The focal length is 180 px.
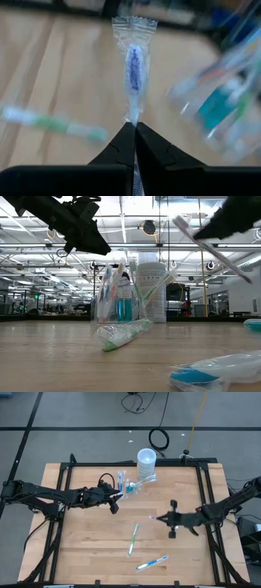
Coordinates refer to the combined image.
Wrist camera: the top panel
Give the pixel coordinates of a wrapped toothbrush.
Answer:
(131, 71)

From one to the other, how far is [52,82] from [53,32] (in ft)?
0.642

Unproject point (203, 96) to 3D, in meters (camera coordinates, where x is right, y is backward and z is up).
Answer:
(0.169, -0.421, 0.003)

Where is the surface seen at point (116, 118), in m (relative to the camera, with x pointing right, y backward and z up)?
(-0.027, -0.316, -0.037)

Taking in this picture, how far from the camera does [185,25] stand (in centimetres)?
65.0

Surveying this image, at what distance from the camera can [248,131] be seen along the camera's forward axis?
14.89 inches

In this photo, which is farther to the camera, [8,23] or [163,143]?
[8,23]

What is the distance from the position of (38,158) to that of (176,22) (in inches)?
24.29

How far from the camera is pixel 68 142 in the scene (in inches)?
10.28

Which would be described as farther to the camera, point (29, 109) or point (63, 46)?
point (63, 46)

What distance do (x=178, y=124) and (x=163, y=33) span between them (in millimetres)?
371

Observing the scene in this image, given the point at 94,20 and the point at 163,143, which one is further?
the point at 94,20

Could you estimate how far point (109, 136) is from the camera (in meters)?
0.286

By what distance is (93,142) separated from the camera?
27.2cm

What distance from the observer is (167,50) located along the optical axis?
52.7 cm

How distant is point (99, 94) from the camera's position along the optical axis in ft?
1.128

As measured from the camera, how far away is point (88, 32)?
0.494 meters

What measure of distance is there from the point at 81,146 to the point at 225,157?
248mm
